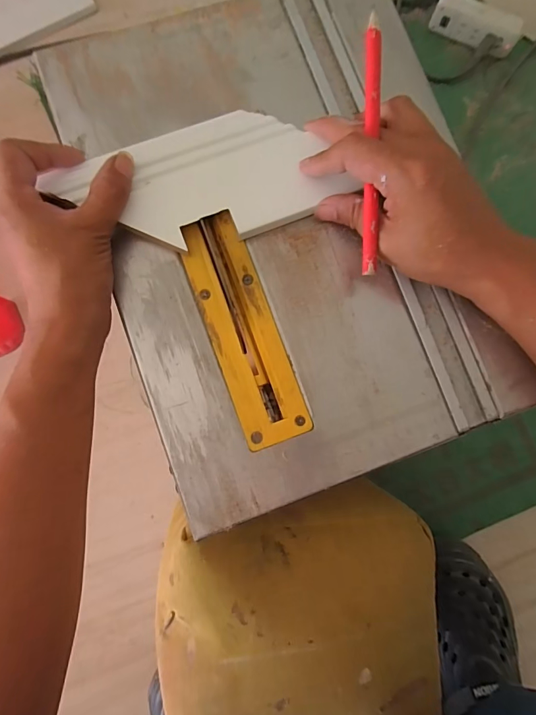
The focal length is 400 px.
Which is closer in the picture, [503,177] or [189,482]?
[189,482]

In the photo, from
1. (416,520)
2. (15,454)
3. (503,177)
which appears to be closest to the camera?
(15,454)

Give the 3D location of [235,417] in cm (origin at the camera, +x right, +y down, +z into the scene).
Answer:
(-2.4, 4.4, 29.4)

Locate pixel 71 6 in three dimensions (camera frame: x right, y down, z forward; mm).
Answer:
(-309, -553, 633)

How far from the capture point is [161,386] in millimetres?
294

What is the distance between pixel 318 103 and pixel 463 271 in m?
0.184

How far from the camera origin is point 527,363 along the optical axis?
0.304m

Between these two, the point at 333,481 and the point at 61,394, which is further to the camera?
the point at 333,481

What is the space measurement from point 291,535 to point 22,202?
32.1 centimetres

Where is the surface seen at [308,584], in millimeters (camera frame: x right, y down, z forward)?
(32, 182, 323)

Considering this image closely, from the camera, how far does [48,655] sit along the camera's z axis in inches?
9.18

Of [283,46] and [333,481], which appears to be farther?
[283,46]

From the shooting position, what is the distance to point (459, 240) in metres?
0.254

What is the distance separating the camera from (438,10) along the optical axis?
0.606 m

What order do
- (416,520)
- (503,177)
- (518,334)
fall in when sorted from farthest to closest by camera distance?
(503,177) > (416,520) > (518,334)

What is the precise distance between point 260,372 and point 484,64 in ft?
2.236

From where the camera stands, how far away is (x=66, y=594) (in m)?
0.255

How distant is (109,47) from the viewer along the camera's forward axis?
1.060ft

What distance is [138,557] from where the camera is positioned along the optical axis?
22.25 inches

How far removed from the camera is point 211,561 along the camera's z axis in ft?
1.053

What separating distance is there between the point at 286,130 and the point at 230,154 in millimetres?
48

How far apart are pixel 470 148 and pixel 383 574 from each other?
59.8 cm

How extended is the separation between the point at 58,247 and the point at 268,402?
0.591ft
